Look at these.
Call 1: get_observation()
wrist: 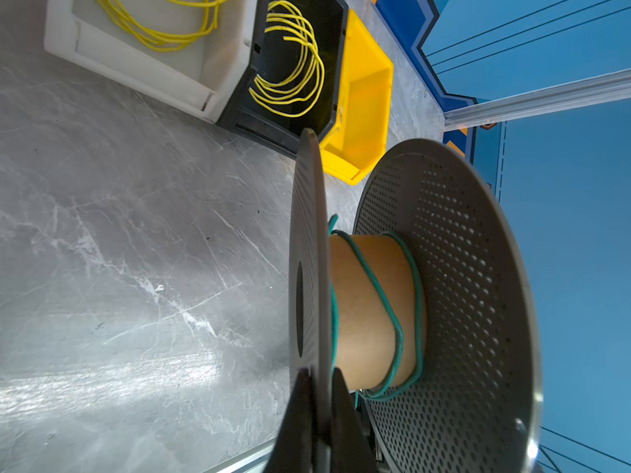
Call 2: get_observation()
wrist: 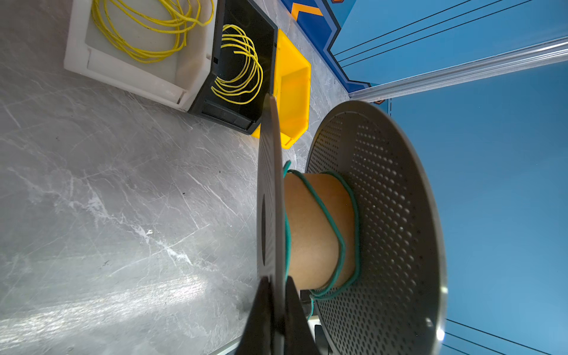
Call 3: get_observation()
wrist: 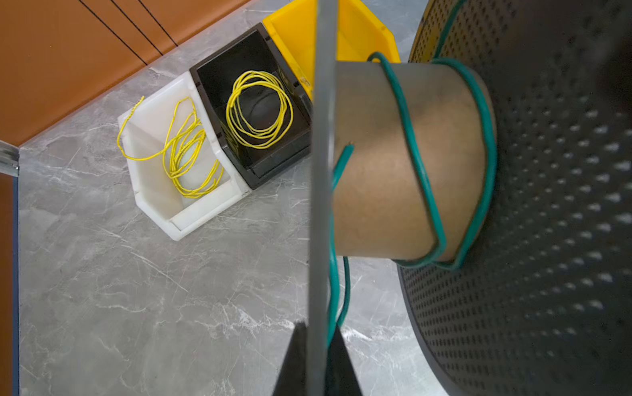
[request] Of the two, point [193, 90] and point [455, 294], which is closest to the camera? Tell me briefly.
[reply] Point [455, 294], I think.
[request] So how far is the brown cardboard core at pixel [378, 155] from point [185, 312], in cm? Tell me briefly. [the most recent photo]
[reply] Estimated: 36.5 cm.
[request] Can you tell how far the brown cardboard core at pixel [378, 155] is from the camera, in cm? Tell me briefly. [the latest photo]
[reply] Estimated at 9.5 cm.
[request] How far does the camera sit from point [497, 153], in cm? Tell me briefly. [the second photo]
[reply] 61.3 cm, roughly.
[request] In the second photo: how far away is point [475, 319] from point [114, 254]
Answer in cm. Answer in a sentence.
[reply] They're about 92.2 cm apart.
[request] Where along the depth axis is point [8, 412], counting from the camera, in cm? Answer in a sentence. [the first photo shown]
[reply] It's about 20.0 cm away.
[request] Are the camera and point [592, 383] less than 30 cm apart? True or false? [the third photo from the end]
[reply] False
